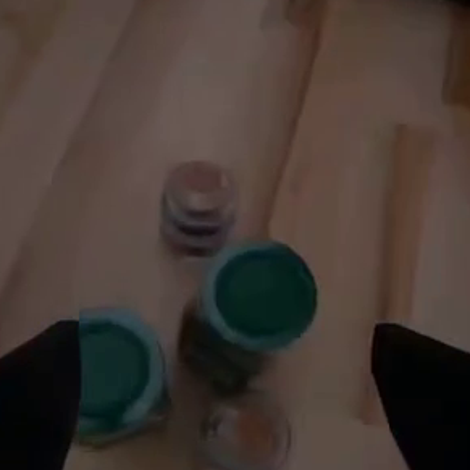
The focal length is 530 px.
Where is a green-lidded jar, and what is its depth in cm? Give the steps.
Location: (123, 406)
Endpoints: (122, 309), (122, 438)
Size in the image = 438 − 309 = 129 px
Real size ≈ 4.5 cm
Depth = focal length × real size / size in the image = 530 × 4.5 / 129 = 18.5 cm
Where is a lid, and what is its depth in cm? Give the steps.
Location: (259, 283)
Endpoints: (202, 295), (315, 295)
Size in the image = 315 − 202 = 113 px
Real size ≈ 4.2 cm
Depth = focal length × real size / size in the image = 530 × 4.2 / 113 = 19.7 cm
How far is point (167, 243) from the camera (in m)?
0.315
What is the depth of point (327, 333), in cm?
30.0
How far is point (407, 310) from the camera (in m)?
0.308
